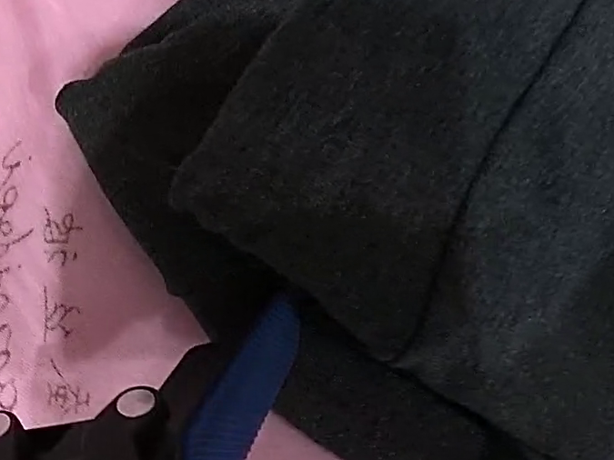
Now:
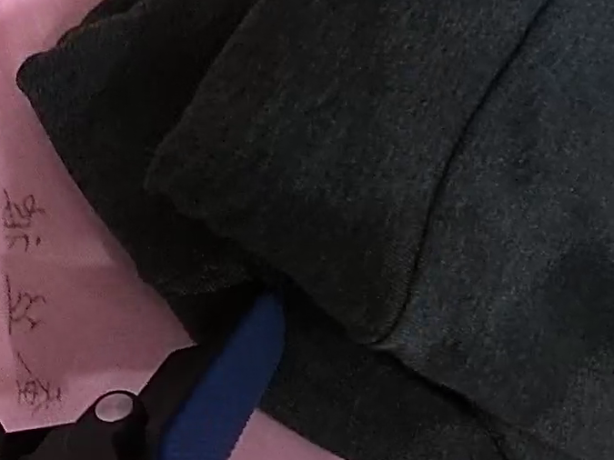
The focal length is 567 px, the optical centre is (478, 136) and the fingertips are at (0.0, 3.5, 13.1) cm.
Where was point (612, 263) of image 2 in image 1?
out of view
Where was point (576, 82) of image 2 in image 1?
[605, 102]
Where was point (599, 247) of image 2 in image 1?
out of view
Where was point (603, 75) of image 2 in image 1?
out of view
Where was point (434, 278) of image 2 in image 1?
[454, 298]
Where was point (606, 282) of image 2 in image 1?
out of view
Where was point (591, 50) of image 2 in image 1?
out of view
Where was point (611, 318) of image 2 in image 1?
out of view
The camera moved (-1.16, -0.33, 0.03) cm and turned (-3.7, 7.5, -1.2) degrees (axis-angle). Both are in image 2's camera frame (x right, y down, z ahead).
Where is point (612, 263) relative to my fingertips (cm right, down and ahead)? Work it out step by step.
Match in image 1: out of view, so can't triangulate
Depth: about 13.9 cm
Right of the camera = (x - centre x) * depth / focal length = (612 - 478) * 13.9 / 567 = 3.3 cm
Down from the camera = (y - centre y) * depth / focal length = (263 - 136) * 13.9 / 567 = 3.1 cm
Offset = (right, down, depth) - fingertips = (3.3, 3.1, 13.9) - (0.0, 3.5, 13.1) = (3.3, -0.4, 0.8) cm
Between the fingers? maybe
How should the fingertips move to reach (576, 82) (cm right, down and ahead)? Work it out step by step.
Match in image 1: (605, 102)
Lens distortion: small
Corrected for the turn = (605, 102) rotated by (3.7, -7.5, 1.2) degrees = (530, 68)
Shift in x = 530 - 576 = -46 px
Pixels from centre = 530 - 478 = 52 px
Depth = (focal length * move right - pixels from centre * move ahead) / shift = (567 * (-1.16) - 52 * 0.03) / (-46) = (-657.72 - 1.56) / (-46) = -659.28 / (-46) = 14.3 cm
Right of the camera = (x - centre x) * depth / focal length = (576 - 478) * 14.3 / 567 = 2.5 cm
Down from the camera = (y - centre y) * depth / focal length = (82 - 136) * 14.3 / 567 = -1.4 cm
Offset = (right, down, depth) - fingertips = (2.5, -1.4, 14.3) - (0.0, 3.5, 13.1) = (2.5, -4.9, 1.2) cm
Between the fingers? no
